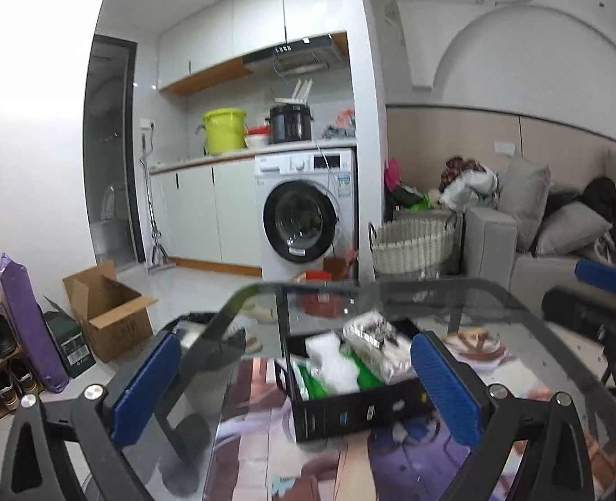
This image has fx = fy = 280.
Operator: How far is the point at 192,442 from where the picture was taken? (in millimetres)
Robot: About 232 mm from the camera.
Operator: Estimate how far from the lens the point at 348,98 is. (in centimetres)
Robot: About 182.4 cm from the camera.
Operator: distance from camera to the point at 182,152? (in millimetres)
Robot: The depth is 2372 mm.
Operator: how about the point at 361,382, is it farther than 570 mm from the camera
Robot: no
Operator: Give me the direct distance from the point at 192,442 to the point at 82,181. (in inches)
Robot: Approximately 55.8 in.
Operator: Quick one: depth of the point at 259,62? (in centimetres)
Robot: The camera is 165.1 cm from the point at 259,62.
